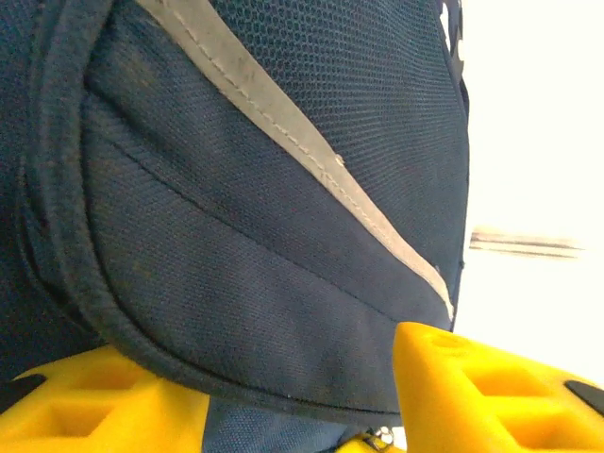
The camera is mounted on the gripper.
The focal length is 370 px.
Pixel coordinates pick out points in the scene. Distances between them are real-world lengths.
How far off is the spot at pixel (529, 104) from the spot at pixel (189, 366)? 60.8 cm
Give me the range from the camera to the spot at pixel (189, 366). 7.1 cm
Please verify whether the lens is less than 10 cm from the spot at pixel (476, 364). yes
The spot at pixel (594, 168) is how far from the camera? 56.5 cm
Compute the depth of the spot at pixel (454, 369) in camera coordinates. 6.7 cm
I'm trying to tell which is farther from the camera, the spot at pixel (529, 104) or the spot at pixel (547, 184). the spot at pixel (547, 184)
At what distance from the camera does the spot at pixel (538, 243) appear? 76.5 cm
